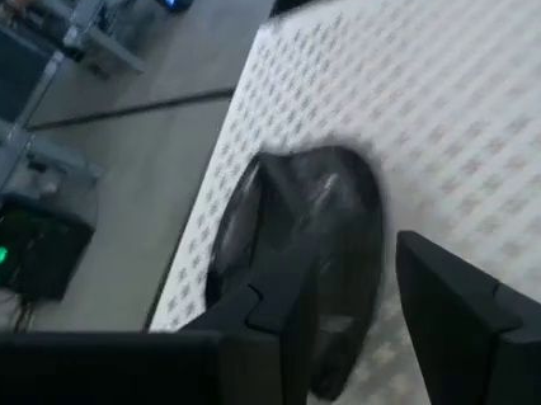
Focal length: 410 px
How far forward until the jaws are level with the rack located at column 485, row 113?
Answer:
roughly 0.064 metres
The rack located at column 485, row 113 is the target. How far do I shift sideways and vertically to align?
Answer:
right by 0.054 metres, up by 0.025 metres
